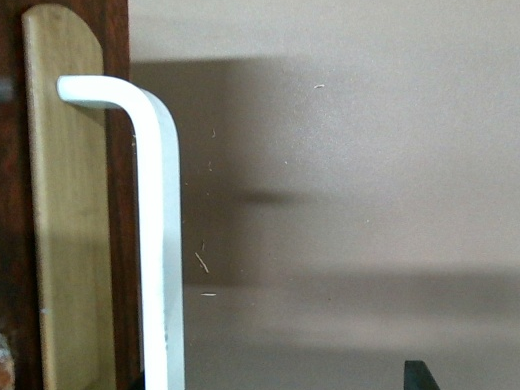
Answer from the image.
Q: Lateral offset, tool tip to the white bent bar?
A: Left 5.9 cm
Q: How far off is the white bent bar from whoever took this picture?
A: 11.9 cm
